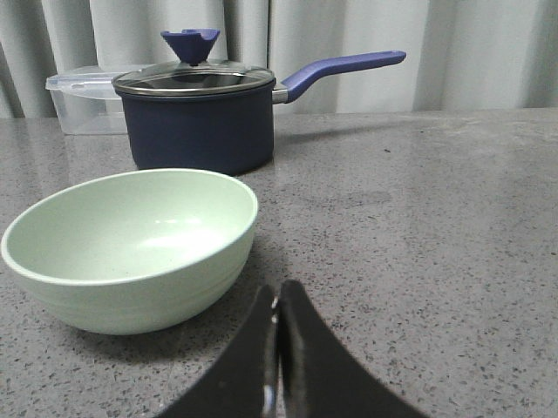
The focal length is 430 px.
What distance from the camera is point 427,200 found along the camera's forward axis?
14.68 inches

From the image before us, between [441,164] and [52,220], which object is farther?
[441,164]

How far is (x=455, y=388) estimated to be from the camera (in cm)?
19.3

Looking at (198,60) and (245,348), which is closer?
(245,348)

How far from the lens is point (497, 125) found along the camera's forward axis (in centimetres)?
57.9

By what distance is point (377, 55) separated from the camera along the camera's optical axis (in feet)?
1.684

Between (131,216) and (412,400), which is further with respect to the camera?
(131,216)

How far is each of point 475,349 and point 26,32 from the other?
2.433 ft

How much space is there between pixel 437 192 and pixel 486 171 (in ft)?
0.264

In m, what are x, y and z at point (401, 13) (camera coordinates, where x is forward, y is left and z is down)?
(0.610, -0.176, -0.261)

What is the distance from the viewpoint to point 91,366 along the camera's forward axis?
213 mm

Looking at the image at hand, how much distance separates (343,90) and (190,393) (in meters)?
0.639

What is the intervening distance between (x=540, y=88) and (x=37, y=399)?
0.741 m

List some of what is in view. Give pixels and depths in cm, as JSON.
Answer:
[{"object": "green bowl", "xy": [131, 247], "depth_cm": 29.6}]

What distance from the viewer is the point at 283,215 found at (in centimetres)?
35.5

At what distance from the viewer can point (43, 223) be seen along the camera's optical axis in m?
0.255

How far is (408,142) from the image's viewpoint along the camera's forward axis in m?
0.525

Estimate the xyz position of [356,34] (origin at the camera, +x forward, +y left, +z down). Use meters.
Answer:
(0.632, -0.117, -0.241)
